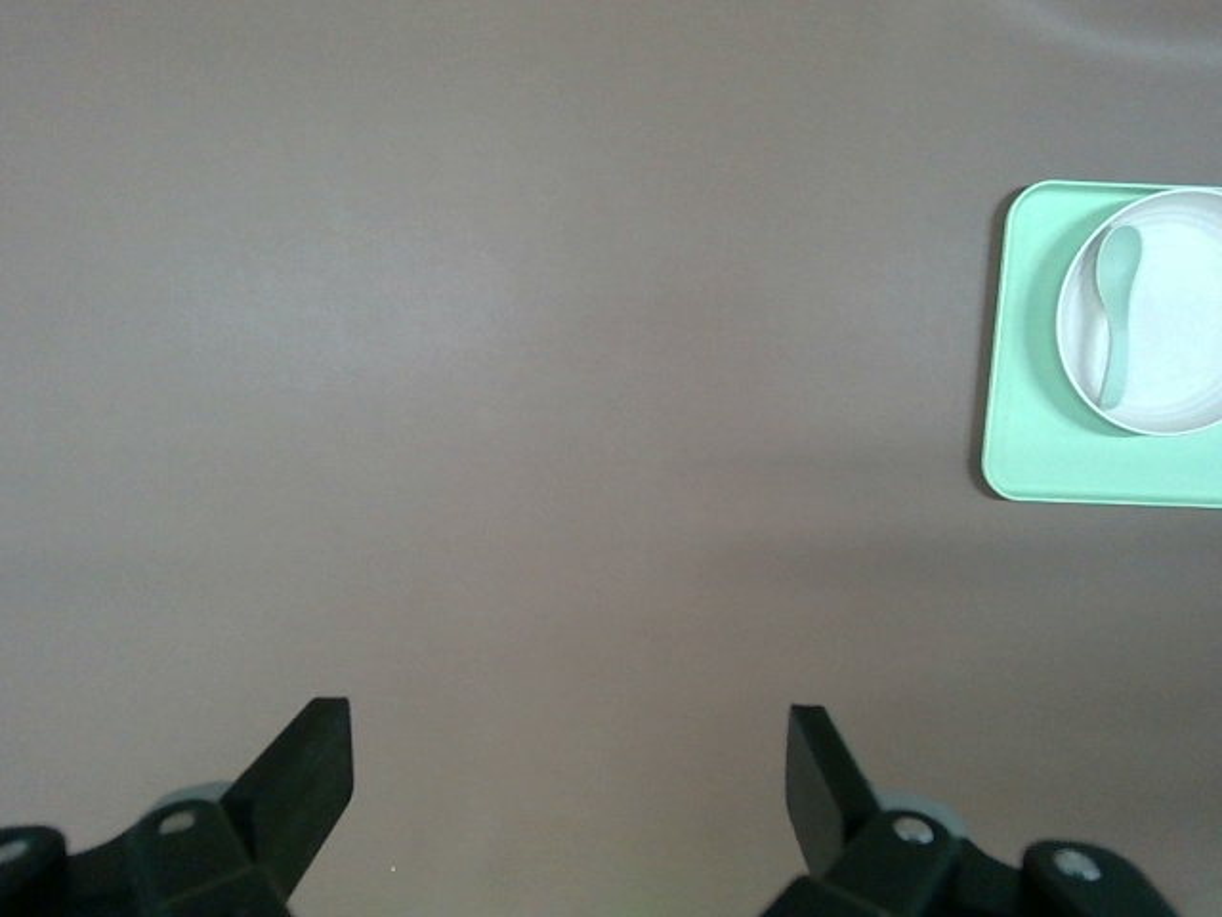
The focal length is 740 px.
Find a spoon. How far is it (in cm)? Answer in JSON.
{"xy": [1117, 258], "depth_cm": 60.2}
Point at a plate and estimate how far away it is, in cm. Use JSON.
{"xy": [1173, 383], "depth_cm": 61.5}
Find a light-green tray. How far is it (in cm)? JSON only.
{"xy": [1051, 449], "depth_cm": 63.3}
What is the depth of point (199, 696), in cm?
66.3
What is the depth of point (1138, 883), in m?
0.094
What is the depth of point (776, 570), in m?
0.651
